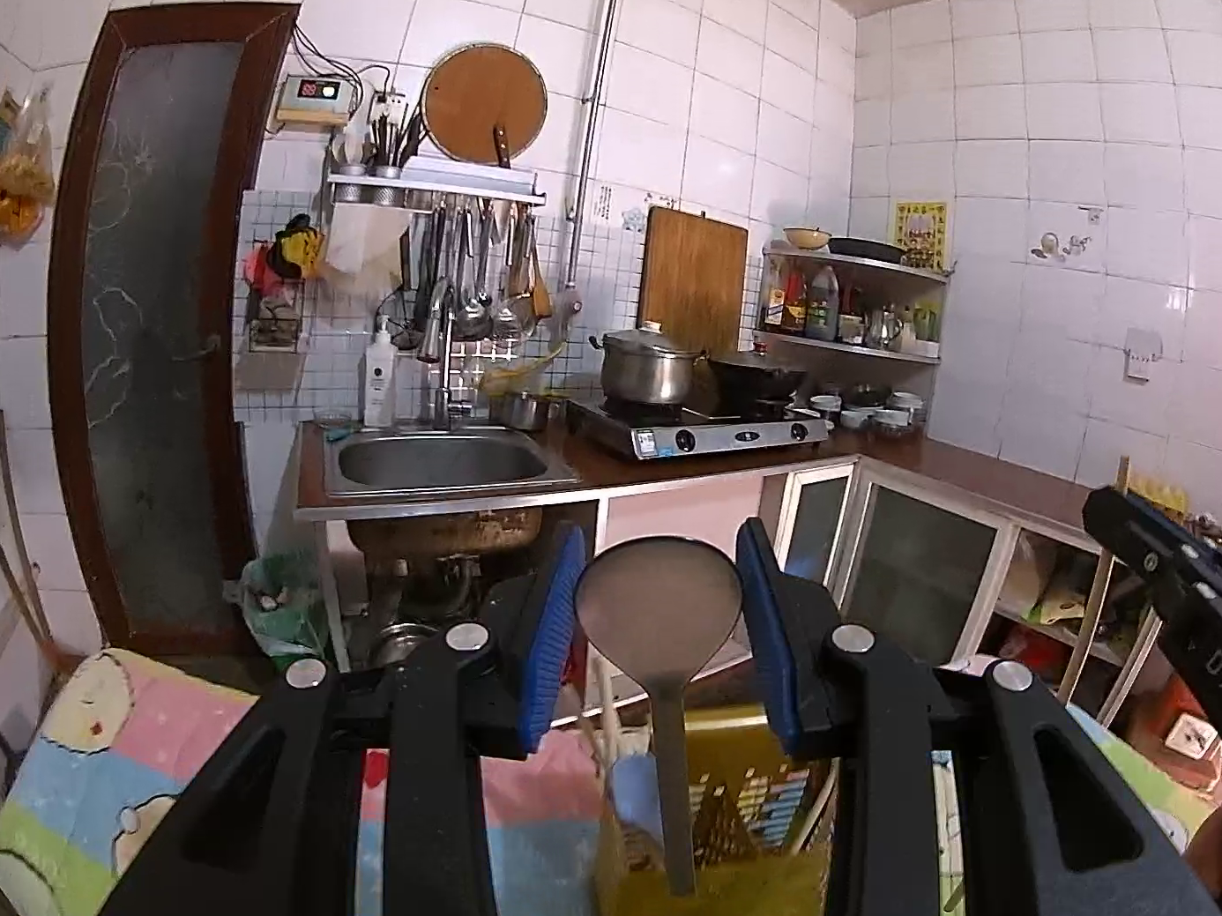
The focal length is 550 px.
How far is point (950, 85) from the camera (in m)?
1.790
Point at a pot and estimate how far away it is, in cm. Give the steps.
Position in the image: (645, 368)
Opposite edges: (603, 364), (694, 364)
Span in the image = 694 - 603 = 91 px
Physical span ≈ 23.3 cm
Depth = focal length · physical span / span in the image = 550 · 23.3 / 91 = 140.8 cm
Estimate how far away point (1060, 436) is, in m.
1.560
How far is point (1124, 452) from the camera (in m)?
1.344
